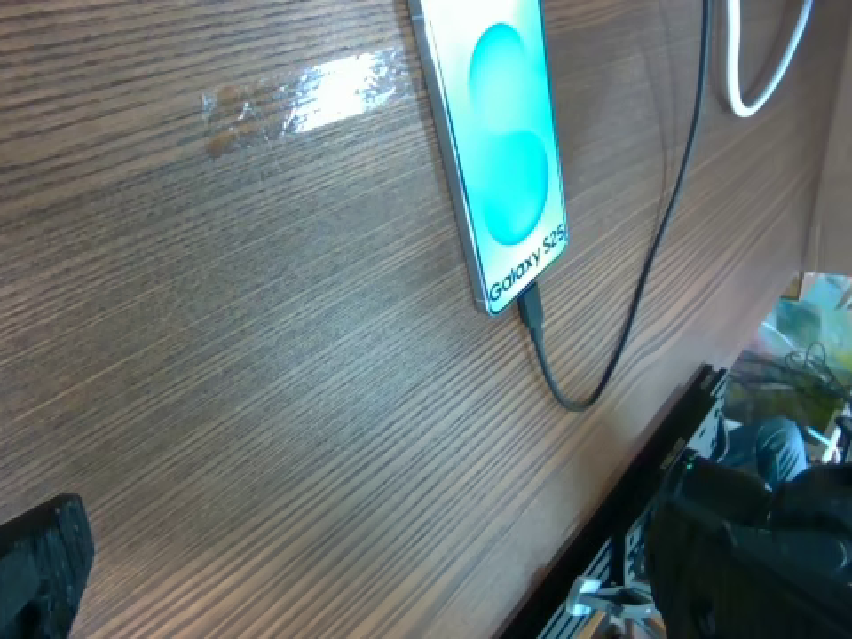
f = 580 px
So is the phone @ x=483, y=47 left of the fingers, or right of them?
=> right
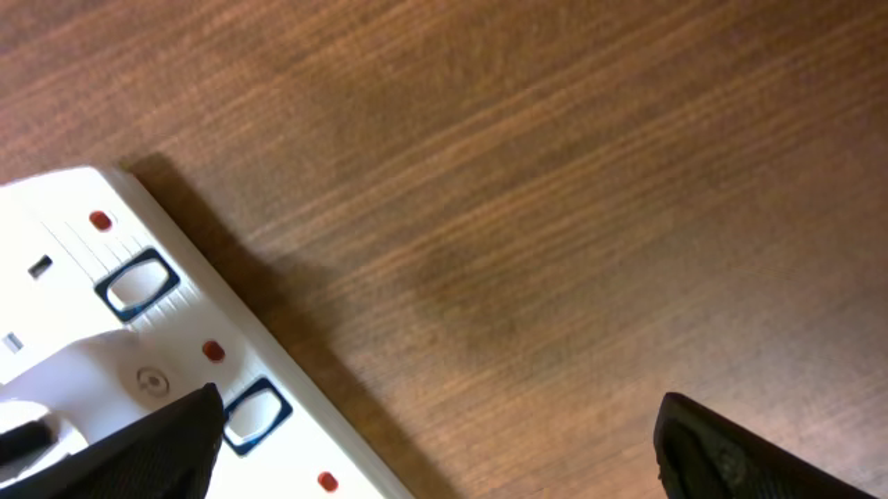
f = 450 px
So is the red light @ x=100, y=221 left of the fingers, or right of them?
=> left
